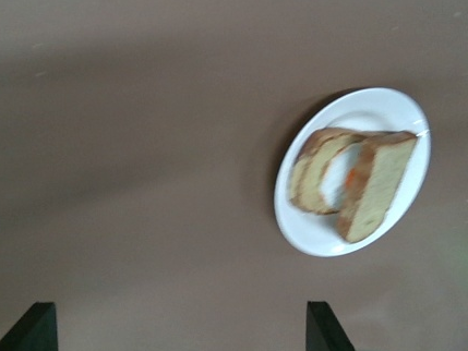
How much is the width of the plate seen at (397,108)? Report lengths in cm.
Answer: 22.7 centimeters
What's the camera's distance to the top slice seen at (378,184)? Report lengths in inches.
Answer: 18.9 inches
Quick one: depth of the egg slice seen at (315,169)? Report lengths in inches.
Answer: 19.0 inches
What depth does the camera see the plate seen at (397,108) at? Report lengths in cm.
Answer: 50.8 centimeters
